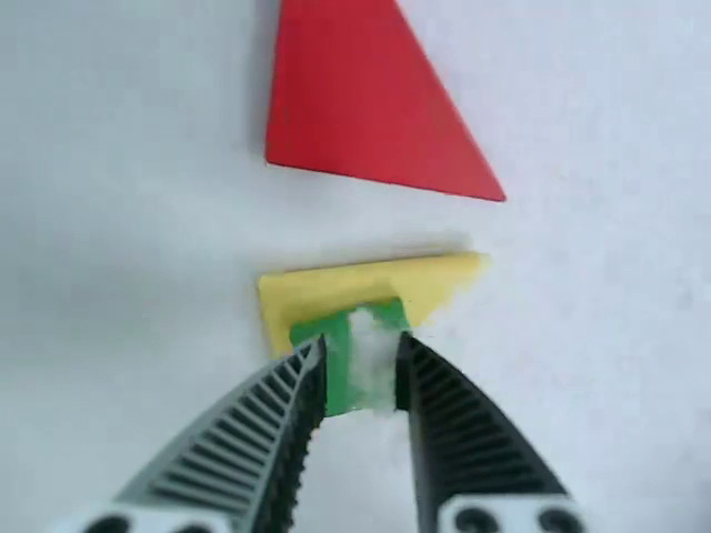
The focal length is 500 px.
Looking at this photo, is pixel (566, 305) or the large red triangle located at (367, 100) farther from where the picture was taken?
Pixel (566, 305)
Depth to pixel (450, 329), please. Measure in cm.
Roughly 16.5 cm
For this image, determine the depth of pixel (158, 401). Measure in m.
Roughly 0.183 m
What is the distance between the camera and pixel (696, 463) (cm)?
Roughly 20.0 cm
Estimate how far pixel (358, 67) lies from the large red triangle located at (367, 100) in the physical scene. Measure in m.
Roughly 0.008 m
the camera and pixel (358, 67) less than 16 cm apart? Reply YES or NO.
YES
